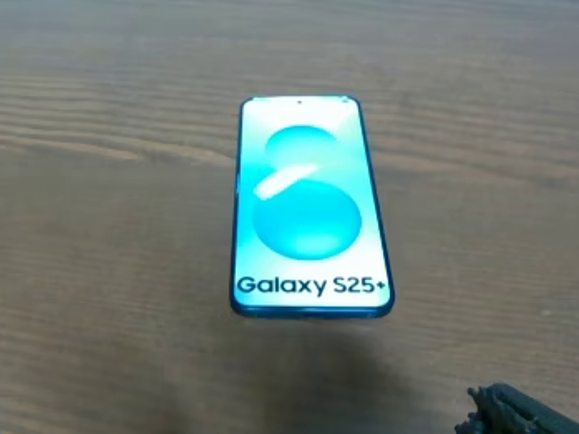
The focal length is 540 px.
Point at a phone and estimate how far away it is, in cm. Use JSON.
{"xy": [311, 265], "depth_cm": 25.6}
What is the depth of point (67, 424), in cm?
22.1
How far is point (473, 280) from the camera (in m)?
0.258
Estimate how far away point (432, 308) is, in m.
0.249
